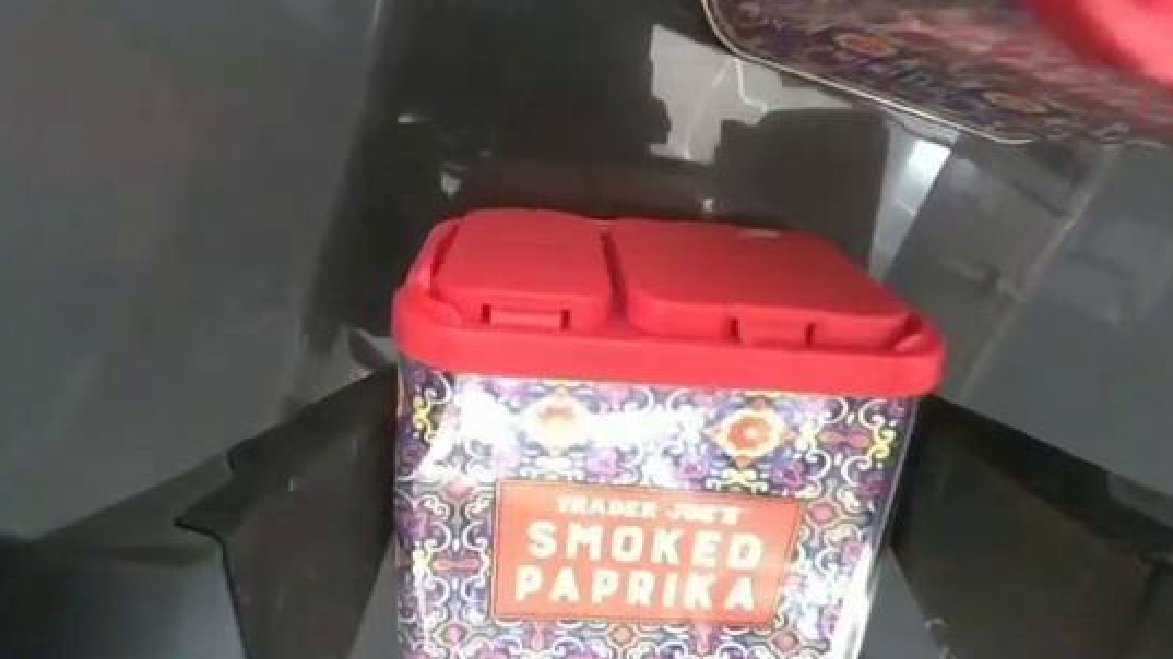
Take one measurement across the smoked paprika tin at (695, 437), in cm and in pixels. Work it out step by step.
Actual size ≈ 5.9 cm
Endpoints: (398, 437), (907, 437)
Size in the image = 907 - 398 = 509 px
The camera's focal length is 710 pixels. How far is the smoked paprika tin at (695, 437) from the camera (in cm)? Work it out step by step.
Distance = focal length * actual size / size in the image = 710 * 5.9 / 509 = 8.2 cm
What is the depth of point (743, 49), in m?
0.110
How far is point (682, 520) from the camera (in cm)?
8.5
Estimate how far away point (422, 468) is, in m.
0.082
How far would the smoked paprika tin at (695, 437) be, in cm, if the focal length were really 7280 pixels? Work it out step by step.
Distance = focal length * actual size / size in the image = 7280 * 5.9 / 509 = 84.4 cm
